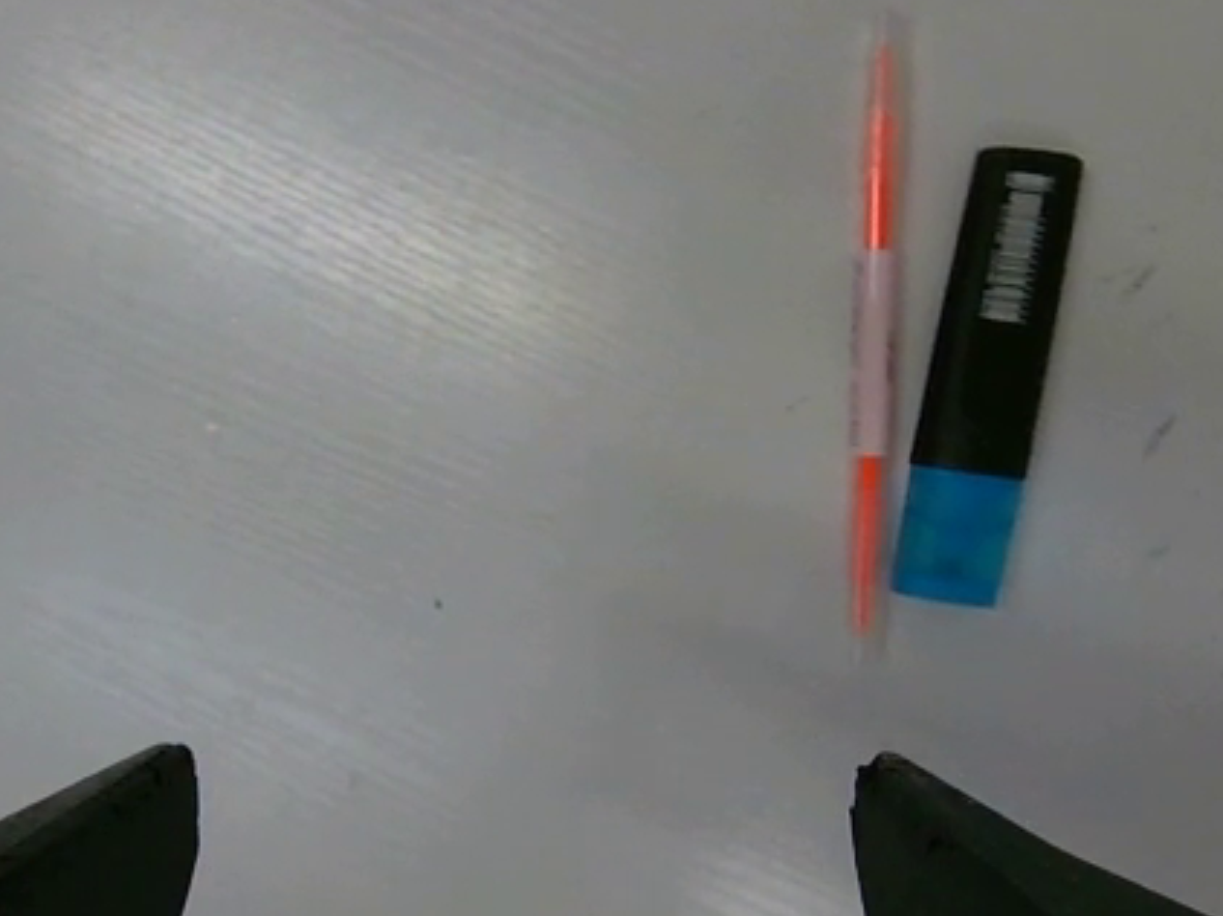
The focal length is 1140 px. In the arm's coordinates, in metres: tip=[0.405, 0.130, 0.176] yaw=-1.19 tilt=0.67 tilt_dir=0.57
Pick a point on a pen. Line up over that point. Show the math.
Pen: at (876, 288)
Spot straight below the gripper: (635, 578)
Error right in the picture ≈ 0.057 m
Error up in the picture ≈ 0.073 m
Picture right, in the arm's axes = (cos(yaw), sin(yaw)) = (cos(-1.19), sin(-1.19)) = (0.372, -0.928)
Picture up, in the arm's axes = (-sin(yaw), cos(yaw)) = (0.928, 0.372)
Move = error right × picture right + error up × picture up = 0.057 × (0.372, -0.928) + 0.073 × (0.928, 0.372) = (0.089, -0.026) m
Goal = tip + move = (0.405, 0.130) + (0.089, -0.026) = (0.494, 0.104) m
Length of the move = √(0.089² + (-0.026)²) = 0.093 m
Lined up before moving (within 0.02 m)? 0.093 ≥ 0.02, so no
